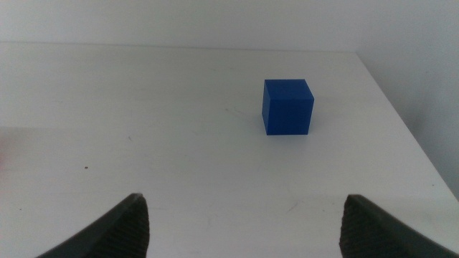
### For a two-finger grasp, how wide is the dark-blue cube at (287,106)? Give it in millimetres.
61 mm.

